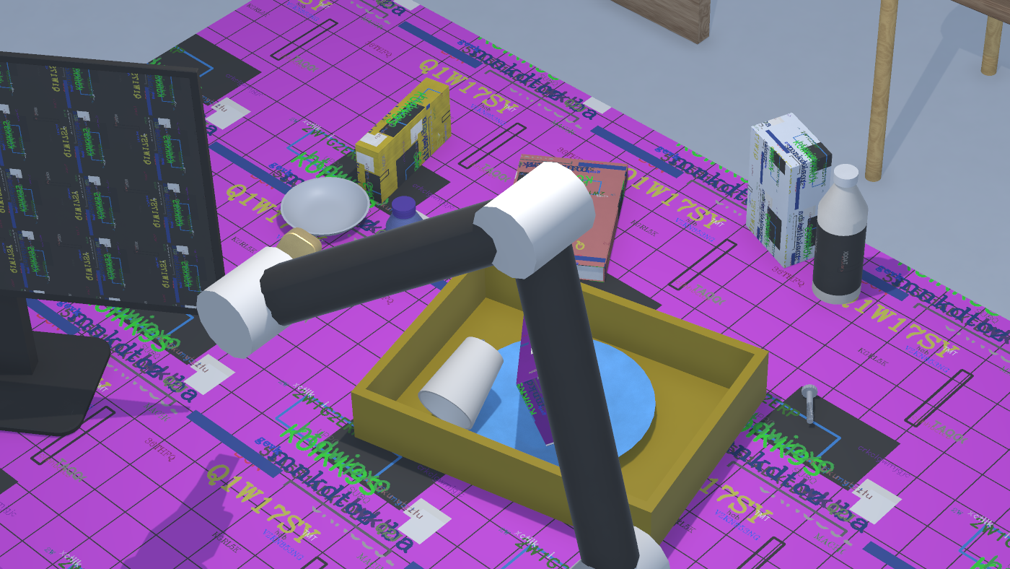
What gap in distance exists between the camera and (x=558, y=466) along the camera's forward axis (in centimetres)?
297.8

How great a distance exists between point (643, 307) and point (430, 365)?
27.2 cm

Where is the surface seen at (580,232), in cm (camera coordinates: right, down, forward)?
(7.4, -5.1, 249.9)

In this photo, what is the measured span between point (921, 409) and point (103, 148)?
3.348 feet

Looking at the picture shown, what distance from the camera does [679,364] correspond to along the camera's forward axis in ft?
10.202

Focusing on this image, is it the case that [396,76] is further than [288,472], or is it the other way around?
[396,76]

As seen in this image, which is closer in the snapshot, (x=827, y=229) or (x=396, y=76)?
(x=827, y=229)

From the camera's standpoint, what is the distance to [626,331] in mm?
3124

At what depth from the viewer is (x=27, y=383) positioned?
3115 millimetres

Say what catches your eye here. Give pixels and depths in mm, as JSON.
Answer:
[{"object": "bottle", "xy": [840, 239], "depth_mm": 3131}, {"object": "box", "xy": [403, 139], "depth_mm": 3360}]

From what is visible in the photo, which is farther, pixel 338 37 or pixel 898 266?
pixel 338 37

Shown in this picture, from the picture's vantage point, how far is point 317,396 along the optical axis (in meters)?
3.102

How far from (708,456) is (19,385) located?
0.850 metres

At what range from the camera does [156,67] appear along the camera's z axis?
2.758m

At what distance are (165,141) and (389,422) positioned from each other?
43.6 centimetres

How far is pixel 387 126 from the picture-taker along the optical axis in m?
3.354

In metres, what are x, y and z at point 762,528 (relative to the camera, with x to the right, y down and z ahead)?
(0.296, 0.281, 2.922)

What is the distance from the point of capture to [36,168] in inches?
113.50
